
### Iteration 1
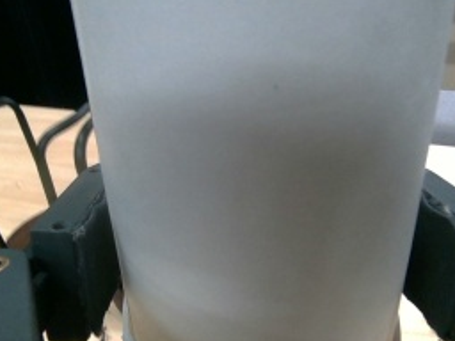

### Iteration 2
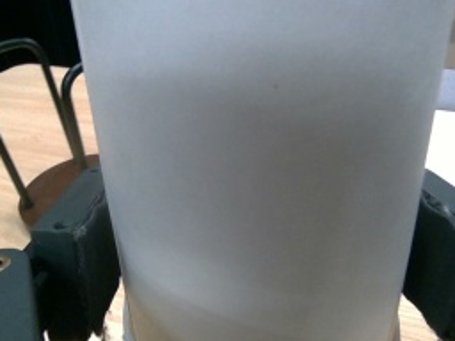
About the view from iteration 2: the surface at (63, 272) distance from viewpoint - 7.0 centimetres
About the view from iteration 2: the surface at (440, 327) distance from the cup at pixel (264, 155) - 5.7 centimetres

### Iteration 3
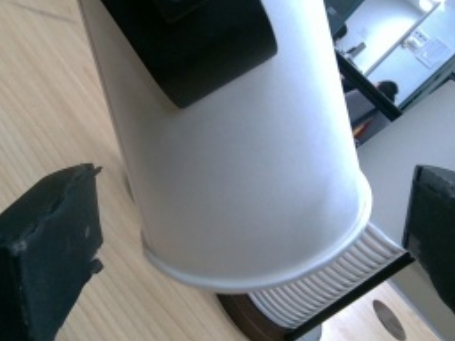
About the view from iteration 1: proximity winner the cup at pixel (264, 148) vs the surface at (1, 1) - The cup at pixel (264, 148)
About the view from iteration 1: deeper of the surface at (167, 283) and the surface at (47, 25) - The surface at (47, 25)

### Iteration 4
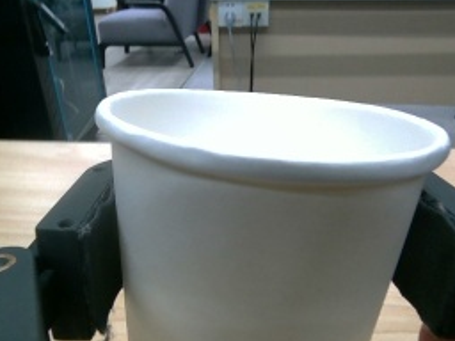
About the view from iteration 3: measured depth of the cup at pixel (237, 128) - 7.6 centimetres

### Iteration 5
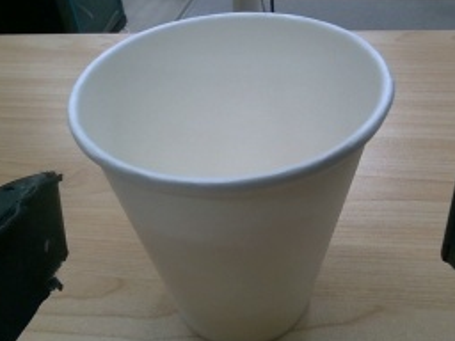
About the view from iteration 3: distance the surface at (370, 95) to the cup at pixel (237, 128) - 112.7 centimetres

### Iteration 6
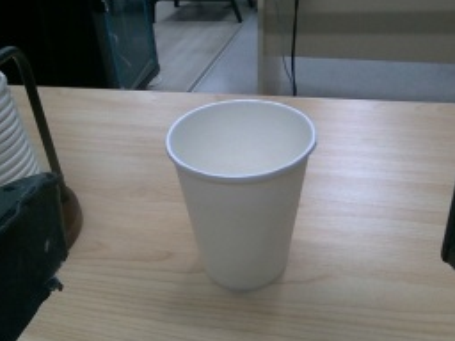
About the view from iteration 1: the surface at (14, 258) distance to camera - 6.7 centimetres
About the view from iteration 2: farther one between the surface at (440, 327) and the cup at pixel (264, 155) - The surface at (440, 327)
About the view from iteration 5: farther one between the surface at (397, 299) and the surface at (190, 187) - The surface at (397, 299)
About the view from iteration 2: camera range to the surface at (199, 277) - 6.3 centimetres
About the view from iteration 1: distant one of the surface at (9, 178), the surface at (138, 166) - The surface at (9, 178)
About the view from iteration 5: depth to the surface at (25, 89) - 28.0 centimetres
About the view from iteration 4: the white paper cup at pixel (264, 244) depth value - 5.8 centimetres
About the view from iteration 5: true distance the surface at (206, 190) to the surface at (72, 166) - 16.5 centimetres
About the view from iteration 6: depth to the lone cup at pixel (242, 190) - 17.0 centimetres
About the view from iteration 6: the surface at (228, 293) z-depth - 22.4 centimetres
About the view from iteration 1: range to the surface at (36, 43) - 134.4 centimetres
